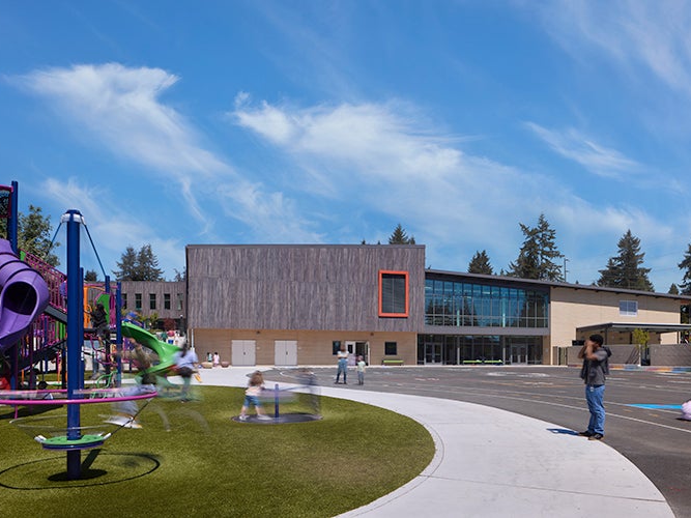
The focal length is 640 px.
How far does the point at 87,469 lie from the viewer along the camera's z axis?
32.8 ft

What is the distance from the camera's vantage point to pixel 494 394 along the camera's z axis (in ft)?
78.5

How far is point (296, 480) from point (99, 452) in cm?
427

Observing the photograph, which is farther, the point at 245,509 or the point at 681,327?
the point at 681,327

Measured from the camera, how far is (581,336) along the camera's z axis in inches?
2440

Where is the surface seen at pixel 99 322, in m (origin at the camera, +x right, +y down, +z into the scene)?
(-9.61, 2.50, 25.24)

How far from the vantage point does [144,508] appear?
7.81 meters

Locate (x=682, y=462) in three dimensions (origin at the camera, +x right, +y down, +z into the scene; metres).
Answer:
(5.51, 3.33, 10.53)

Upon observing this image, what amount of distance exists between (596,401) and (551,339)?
51048 mm

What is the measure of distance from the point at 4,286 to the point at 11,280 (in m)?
0.90

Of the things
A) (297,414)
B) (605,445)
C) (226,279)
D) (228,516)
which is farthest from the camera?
(226,279)

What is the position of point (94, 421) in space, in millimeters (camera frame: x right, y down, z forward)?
(-3933, 2545, 10119)

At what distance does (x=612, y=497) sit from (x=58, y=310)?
17584mm

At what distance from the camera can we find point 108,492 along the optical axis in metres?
8.59

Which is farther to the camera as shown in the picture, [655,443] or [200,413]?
[200,413]

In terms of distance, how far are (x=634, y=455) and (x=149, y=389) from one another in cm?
818

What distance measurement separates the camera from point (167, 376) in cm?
2606

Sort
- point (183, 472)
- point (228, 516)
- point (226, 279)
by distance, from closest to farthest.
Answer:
point (228, 516)
point (183, 472)
point (226, 279)

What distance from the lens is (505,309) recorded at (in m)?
60.7

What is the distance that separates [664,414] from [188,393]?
45.5 ft

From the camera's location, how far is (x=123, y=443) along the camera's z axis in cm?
1238

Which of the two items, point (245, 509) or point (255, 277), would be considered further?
point (255, 277)

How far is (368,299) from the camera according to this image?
5499 cm
